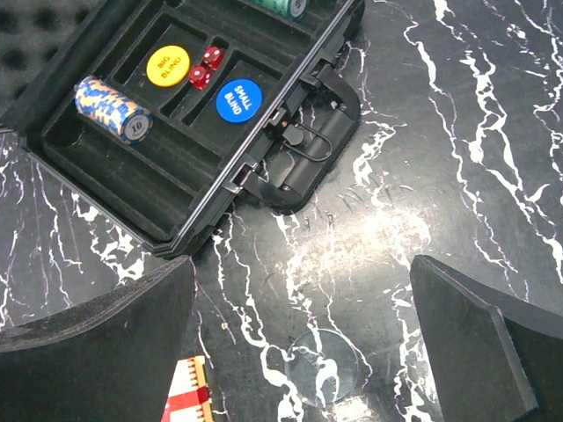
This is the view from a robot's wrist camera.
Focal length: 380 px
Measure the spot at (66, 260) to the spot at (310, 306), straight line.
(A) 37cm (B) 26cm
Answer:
(B) 26cm
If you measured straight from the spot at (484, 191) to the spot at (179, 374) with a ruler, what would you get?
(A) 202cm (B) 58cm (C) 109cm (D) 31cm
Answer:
(D) 31cm
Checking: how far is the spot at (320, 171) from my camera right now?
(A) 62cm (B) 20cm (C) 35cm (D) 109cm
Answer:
(C) 35cm
